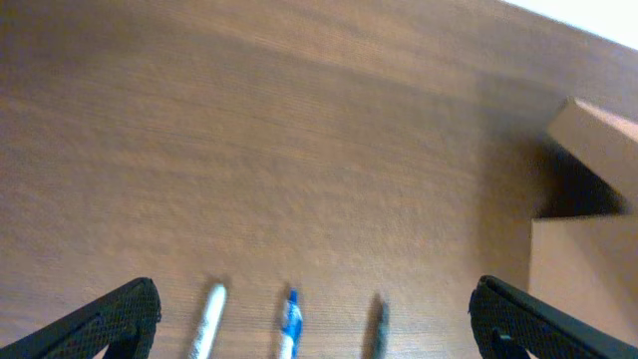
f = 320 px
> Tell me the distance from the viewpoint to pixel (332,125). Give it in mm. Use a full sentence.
The estimated depth of pixel (332,125) from the camera is 301 mm.
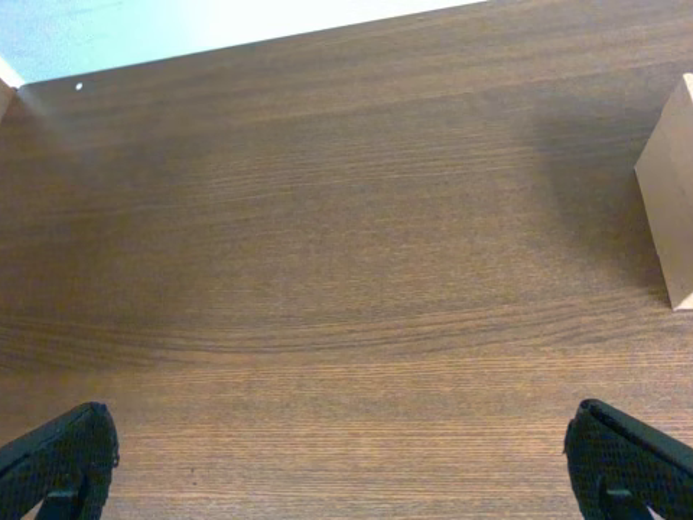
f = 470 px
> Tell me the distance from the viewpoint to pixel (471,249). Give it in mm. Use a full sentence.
The estimated depth of pixel (471,249) from the camera is 392 mm.
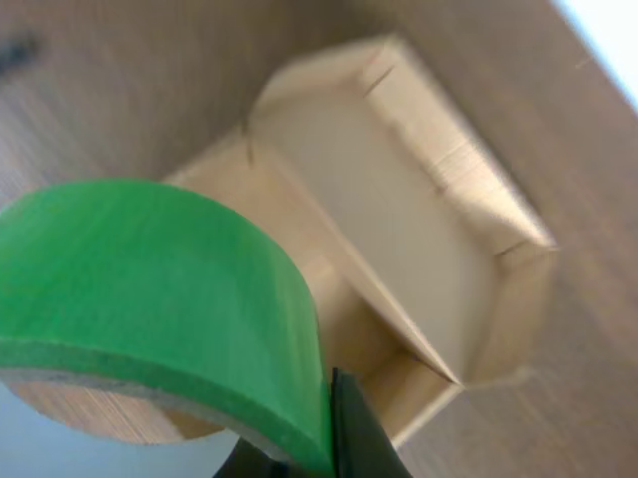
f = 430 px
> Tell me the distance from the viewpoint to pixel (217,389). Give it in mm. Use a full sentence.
The estimated depth of pixel (217,389) from the camera is 58 mm.
